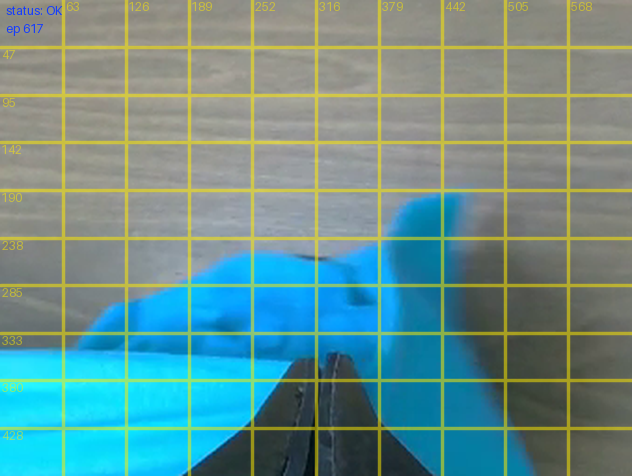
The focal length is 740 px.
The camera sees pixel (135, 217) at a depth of 32.5 cm.
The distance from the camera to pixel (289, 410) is 11.1 cm.
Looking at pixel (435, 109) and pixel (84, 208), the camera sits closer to pixel (435, 109).
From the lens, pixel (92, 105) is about 33.9 cm away.
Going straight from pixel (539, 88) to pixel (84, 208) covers 20.2 cm.
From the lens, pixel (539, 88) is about 25.8 cm away.
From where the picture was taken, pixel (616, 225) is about 24.3 cm away.
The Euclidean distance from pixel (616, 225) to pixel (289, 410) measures 17.2 cm.
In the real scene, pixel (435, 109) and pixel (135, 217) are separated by 13.8 cm, point to point.
